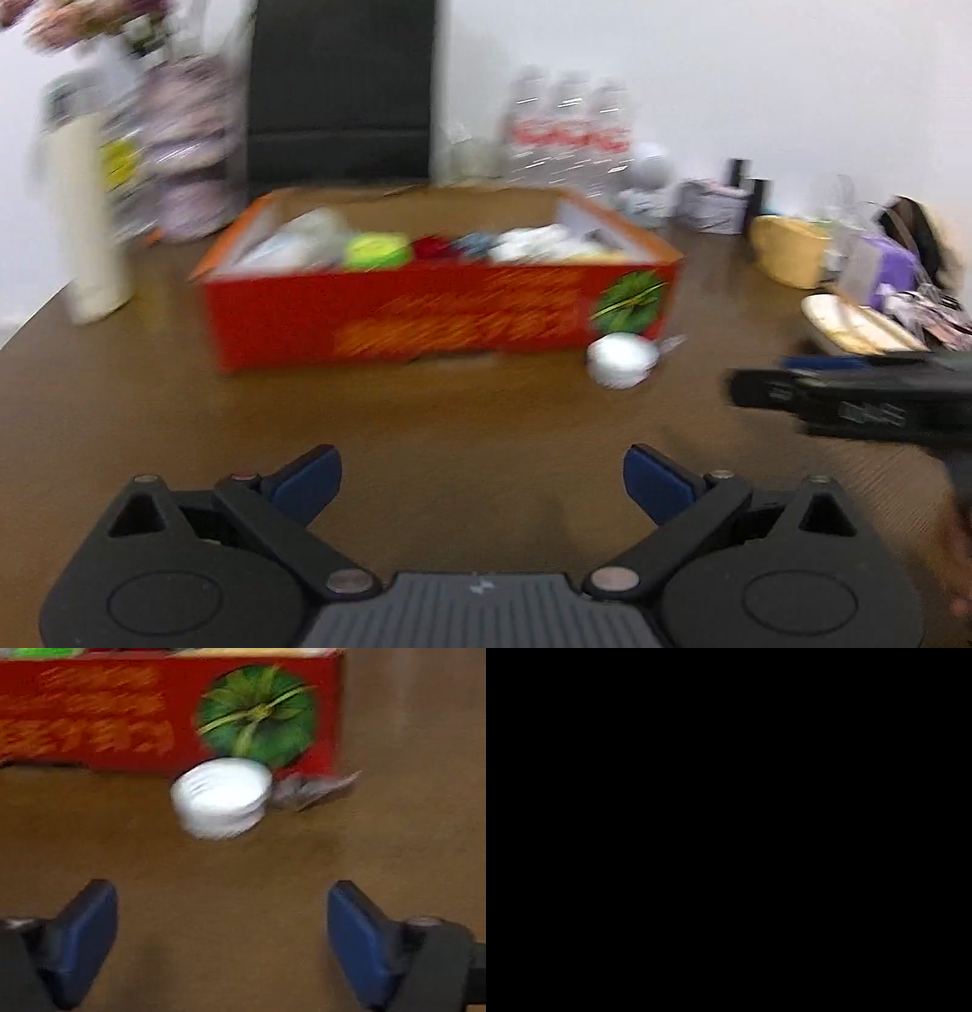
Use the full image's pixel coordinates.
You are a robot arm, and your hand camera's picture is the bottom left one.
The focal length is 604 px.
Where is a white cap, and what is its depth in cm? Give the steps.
Position in the image: (222, 797)
Opposite edges: (175, 811), (273, 785)
Span in pixels = sqrt((273 - 175)**2 + (811 - 785)**2) = 101 px
True span ~ 4.7 cm
Depth = focal length * true span / span in pixels = 604 * 4.7 / 101 = 28.1 cm
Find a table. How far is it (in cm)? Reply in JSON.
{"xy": [465, 751], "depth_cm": 31.9}
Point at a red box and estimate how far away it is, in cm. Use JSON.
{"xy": [92, 726], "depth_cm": 30.6}
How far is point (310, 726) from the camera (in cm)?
28.4
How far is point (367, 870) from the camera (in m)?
0.246
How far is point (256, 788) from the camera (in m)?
0.274
